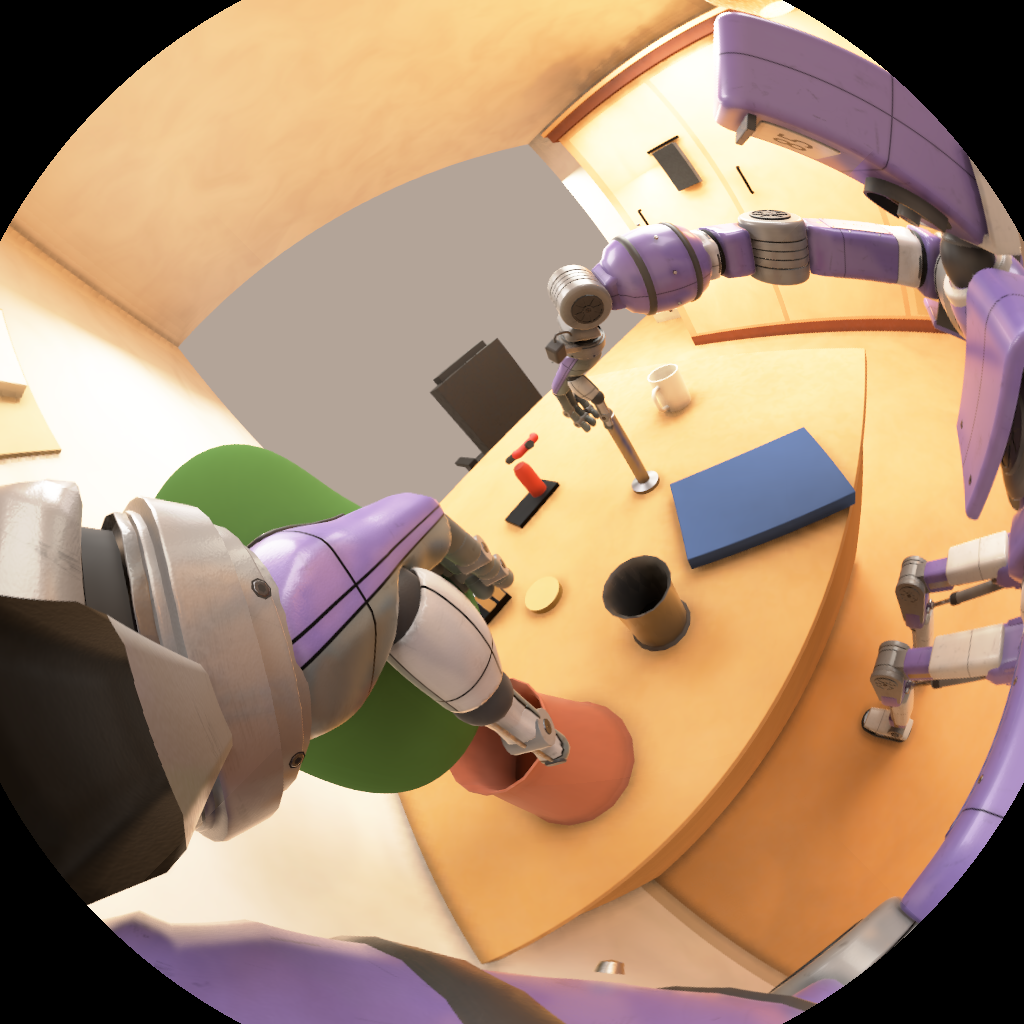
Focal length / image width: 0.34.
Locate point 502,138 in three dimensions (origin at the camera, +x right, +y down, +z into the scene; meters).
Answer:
(-0.098, -3.847, 2.106)

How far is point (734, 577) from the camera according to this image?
409 mm

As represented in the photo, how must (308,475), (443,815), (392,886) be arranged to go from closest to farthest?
(308,475) → (392,886) → (443,815)

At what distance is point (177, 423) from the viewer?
2.915ft

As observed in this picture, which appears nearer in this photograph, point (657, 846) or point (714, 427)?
point (657, 846)

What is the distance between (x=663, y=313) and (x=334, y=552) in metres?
4.748

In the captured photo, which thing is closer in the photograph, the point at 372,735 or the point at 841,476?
the point at 372,735

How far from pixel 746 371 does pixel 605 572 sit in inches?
24.85

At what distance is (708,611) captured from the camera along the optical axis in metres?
0.404

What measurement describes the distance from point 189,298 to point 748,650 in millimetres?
3080

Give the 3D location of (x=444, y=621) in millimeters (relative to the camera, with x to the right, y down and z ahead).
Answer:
(-17, 28, 86)

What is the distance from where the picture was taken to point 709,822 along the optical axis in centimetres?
55.6

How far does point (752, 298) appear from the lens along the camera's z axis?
1920 mm

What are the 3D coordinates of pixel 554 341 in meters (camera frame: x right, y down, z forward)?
(0.048, -0.193, 0.362)

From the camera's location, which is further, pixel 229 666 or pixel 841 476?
pixel 841 476

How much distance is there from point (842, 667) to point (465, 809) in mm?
1144

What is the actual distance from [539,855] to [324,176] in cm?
314.8

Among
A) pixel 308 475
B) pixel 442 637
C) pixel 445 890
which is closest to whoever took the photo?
pixel 442 637

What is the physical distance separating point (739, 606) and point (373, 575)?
0.460 meters

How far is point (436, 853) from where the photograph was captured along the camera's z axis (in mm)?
339

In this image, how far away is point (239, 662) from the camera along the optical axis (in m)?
0.033

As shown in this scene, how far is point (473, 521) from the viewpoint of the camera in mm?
1044

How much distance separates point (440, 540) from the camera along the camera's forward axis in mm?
119
